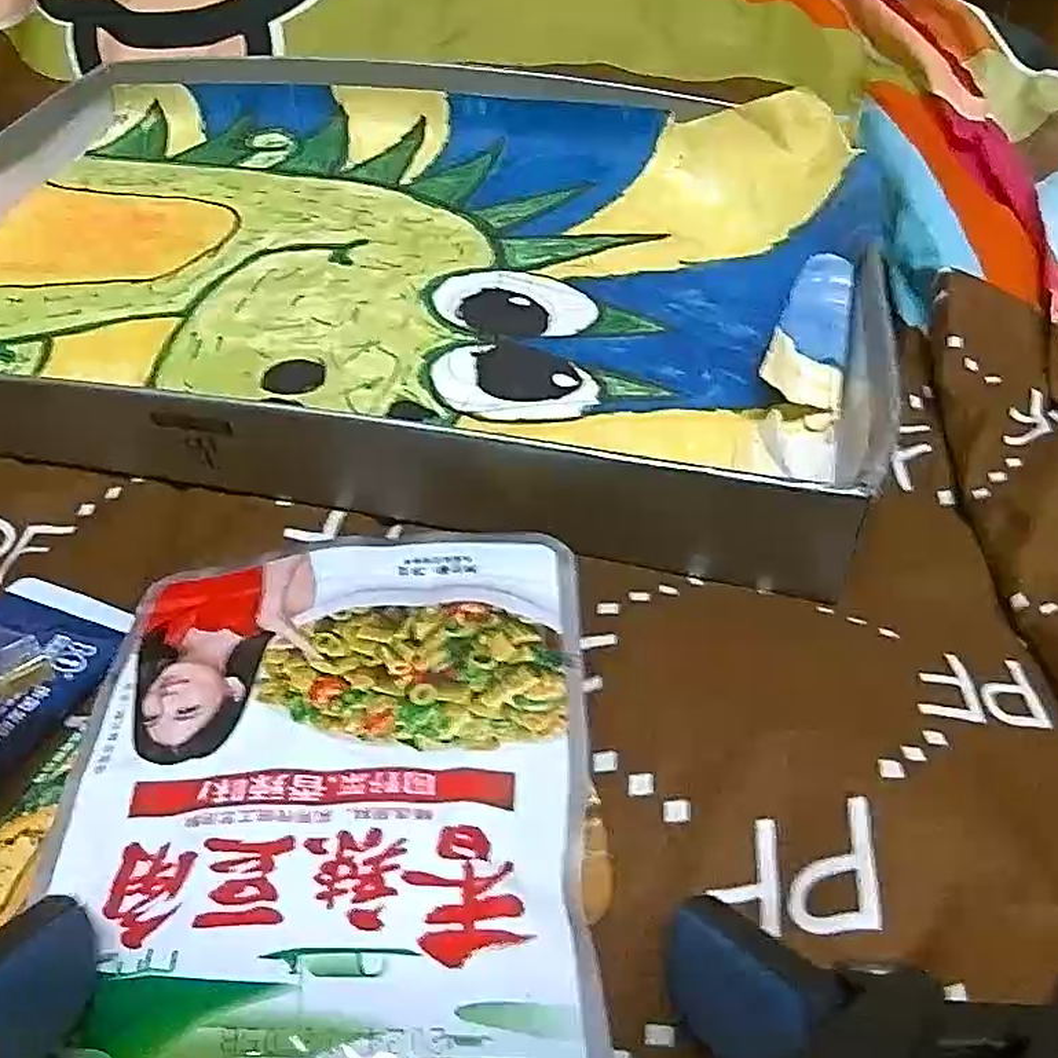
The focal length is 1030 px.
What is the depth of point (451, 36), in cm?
43.8
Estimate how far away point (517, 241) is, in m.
0.357
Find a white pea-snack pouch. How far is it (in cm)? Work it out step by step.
Pixel: (321, 823)
Edge pixels: (37, 881), (579, 863)
Apparent size = √((579 - 37)² + (881 - 863)²) = 542 px
Real size ≈ 9.0 cm
Depth = focal length × real size / apparent size = 1030 × 9.0 / 542 = 17.1 cm
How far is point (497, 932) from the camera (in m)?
0.153
